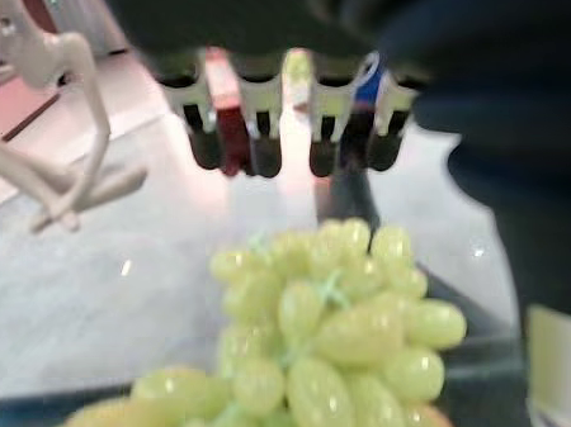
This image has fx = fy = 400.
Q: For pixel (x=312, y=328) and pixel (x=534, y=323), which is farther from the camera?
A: Pixel (x=312, y=328)
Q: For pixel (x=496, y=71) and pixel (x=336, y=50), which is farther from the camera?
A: Pixel (x=336, y=50)
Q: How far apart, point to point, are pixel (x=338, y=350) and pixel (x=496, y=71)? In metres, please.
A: 0.089 metres
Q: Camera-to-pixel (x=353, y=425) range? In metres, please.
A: 0.105 metres
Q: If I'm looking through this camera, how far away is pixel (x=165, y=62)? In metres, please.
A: 0.102 metres
